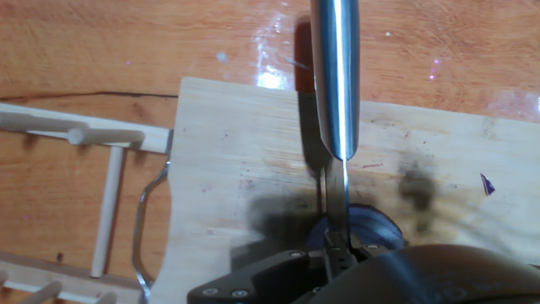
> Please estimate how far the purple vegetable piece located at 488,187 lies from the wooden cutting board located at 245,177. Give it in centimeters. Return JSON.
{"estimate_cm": 18.7}
